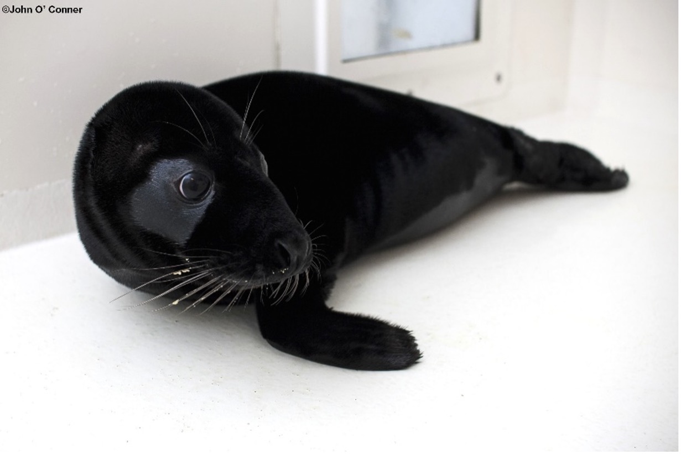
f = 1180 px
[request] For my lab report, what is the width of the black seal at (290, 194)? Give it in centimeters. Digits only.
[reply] 31.5
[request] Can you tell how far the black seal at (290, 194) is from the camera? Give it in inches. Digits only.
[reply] 55.8
